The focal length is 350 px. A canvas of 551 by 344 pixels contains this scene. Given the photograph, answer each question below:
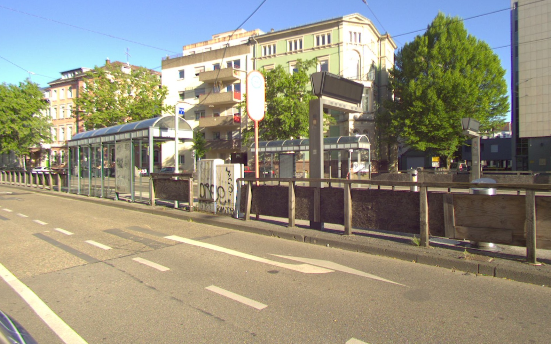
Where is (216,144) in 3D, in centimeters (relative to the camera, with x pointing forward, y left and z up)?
(4154, 694, 321)

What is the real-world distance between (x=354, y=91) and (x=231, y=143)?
3315cm

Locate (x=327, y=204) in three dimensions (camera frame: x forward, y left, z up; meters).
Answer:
(6.83, -1.02, -0.62)

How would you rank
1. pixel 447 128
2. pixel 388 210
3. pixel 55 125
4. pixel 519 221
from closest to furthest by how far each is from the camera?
pixel 519 221, pixel 388 210, pixel 447 128, pixel 55 125

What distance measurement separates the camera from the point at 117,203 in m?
12.9

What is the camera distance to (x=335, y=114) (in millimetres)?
35518

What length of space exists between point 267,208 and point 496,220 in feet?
15.1

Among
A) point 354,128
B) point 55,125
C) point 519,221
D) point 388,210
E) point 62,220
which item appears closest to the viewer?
point 519,221

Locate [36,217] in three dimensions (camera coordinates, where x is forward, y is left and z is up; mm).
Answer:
(10549, 6956, -1271)

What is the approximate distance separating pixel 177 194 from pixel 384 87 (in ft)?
113

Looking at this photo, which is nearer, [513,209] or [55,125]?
[513,209]

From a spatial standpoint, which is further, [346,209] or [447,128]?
[447,128]

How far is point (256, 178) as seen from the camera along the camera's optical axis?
8.24 metres

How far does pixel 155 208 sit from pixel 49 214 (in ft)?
10.8

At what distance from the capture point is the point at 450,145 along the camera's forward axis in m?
30.4

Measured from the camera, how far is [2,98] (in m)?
53.6

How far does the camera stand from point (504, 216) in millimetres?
4690

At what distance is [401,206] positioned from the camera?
18.8ft

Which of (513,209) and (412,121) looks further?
(412,121)

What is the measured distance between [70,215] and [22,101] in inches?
2186

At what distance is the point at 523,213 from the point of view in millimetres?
4544

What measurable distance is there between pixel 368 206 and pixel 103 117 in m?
41.0

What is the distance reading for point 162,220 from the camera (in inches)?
373
